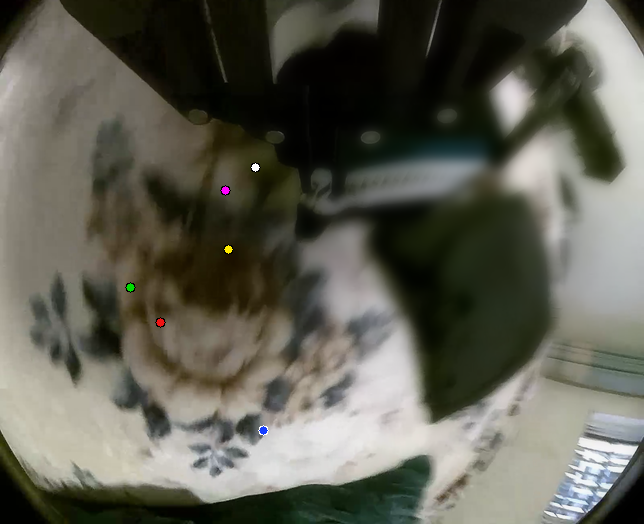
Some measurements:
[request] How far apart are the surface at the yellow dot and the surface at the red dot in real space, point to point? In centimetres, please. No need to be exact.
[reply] Approximately 6cm
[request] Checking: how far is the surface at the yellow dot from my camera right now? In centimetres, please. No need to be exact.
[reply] Approximately 13cm
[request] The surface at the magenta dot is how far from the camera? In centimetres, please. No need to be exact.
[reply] Approximately 12cm
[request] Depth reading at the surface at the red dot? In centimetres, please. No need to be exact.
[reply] Approximately 11cm
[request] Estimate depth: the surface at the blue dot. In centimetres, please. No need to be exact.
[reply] Approximately 14cm
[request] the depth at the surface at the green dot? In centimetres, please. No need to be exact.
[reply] Approximately 10cm
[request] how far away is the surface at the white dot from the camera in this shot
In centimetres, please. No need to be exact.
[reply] Approximately 13cm
